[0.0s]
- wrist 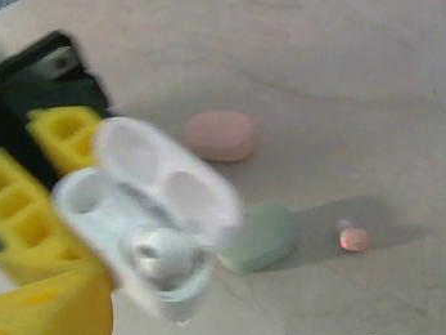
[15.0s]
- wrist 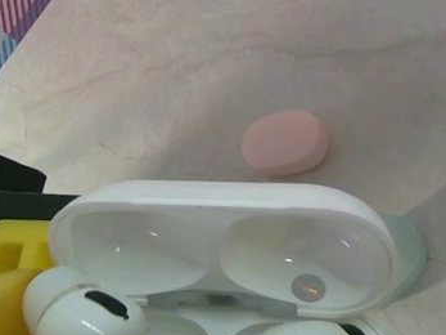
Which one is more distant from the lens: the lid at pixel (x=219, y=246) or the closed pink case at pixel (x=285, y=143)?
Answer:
the closed pink case
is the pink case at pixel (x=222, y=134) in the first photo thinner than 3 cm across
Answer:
no
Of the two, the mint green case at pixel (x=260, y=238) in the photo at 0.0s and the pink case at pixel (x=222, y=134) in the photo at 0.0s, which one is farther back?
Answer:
the pink case
